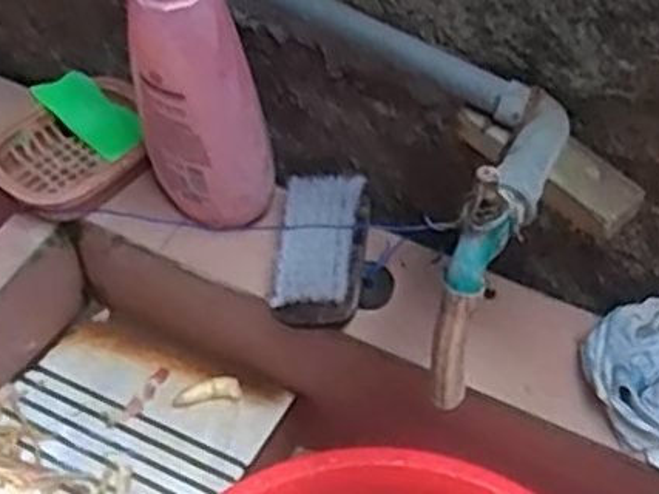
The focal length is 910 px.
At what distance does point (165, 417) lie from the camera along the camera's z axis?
0.71m

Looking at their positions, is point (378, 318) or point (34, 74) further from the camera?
point (34, 74)

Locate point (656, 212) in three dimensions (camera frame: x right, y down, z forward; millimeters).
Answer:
(217, -23, 594)

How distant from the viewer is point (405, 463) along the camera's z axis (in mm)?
660

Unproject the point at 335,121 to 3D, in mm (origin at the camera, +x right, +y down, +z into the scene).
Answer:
(5, -93, 668)

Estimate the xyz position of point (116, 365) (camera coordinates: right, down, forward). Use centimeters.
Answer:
(-17.5, 9.7, 75.1)

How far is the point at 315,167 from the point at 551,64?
22.8 centimetres

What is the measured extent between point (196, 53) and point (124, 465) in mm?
312

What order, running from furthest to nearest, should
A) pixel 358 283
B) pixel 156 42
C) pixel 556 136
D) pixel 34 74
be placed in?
pixel 34 74, pixel 358 283, pixel 156 42, pixel 556 136

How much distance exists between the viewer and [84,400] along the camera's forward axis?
2.367 ft

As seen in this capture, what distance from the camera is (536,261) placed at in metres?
0.68

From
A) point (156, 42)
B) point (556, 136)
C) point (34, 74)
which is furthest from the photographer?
point (34, 74)

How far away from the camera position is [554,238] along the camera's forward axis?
650 mm

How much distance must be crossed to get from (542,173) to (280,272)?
21.7 cm

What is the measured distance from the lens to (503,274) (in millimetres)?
682

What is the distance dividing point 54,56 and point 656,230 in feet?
1.66

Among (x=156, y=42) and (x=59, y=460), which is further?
(x=59, y=460)

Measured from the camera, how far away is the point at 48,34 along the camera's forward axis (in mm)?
769

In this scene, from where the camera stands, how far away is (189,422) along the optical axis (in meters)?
0.72

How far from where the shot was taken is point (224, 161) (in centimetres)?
62.9

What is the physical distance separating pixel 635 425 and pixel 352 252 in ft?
0.72

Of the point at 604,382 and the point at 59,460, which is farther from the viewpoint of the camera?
the point at 59,460
